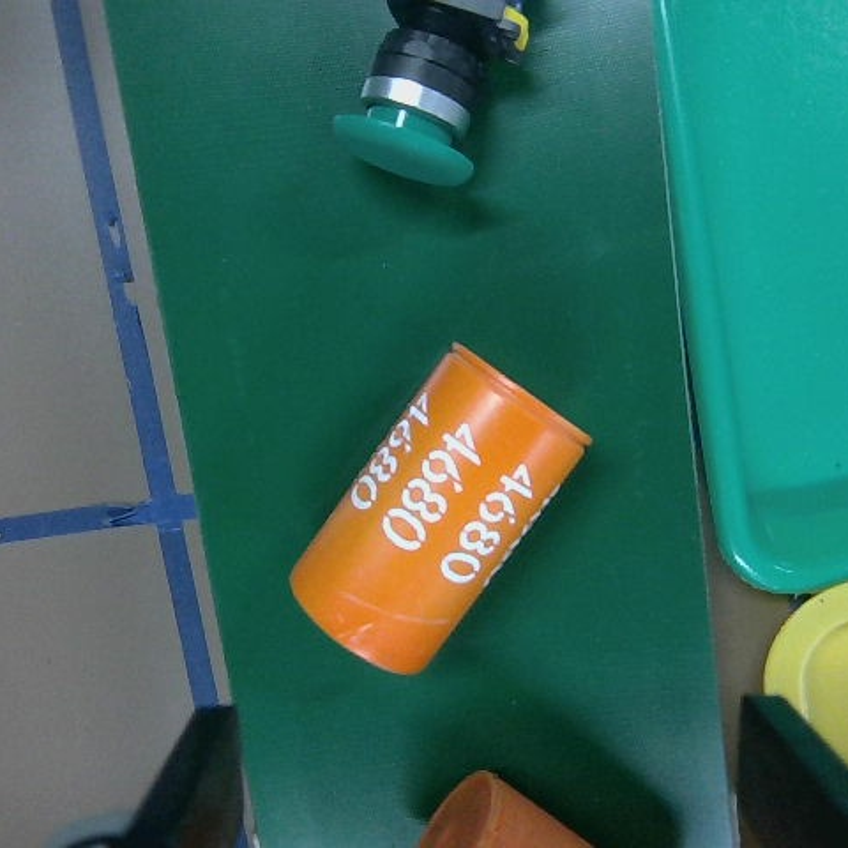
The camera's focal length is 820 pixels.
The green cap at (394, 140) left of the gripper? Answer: Yes.
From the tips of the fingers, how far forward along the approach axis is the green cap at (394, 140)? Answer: Roughly 60mm ahead of the tips.
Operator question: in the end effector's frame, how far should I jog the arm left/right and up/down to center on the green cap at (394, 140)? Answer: The gripper should go 19mm to the left and 123mm up.
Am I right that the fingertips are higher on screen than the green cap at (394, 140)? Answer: No.
